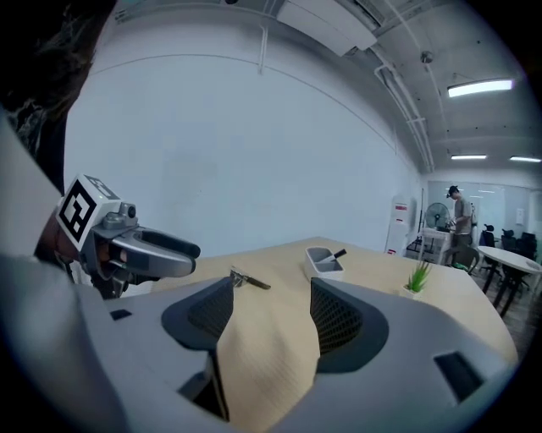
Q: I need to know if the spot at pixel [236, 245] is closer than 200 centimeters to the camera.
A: Yep.
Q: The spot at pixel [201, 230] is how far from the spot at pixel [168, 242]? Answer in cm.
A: 57.6
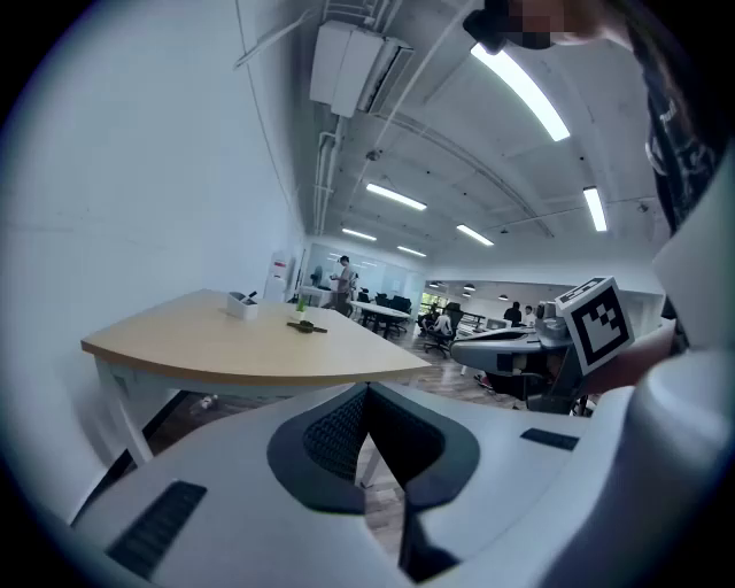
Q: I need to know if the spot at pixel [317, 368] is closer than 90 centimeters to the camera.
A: Yep.
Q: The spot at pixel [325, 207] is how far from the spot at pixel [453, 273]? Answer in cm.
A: 442.8
